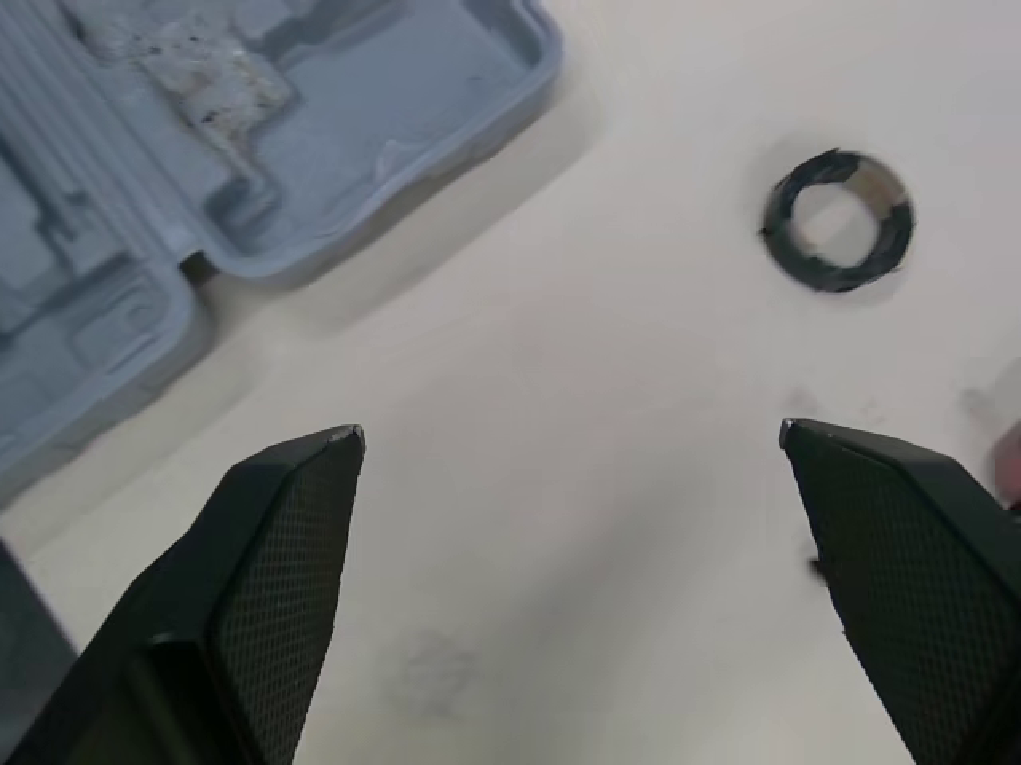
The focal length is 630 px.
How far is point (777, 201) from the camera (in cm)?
19.9
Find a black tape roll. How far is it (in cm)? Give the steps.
Location: (859, 174)
Endpoints: (807, 161), (868, 282)
Apparent size = √((868 − 807)² + (282 − 161)²) = 136 px
Physical size ≈ 4.4 cm
Depth = focal length × physical size / apparent size = 630 × 4.4 / 136 = 20.4 cm
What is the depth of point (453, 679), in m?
0.169
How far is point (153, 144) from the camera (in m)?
0.182
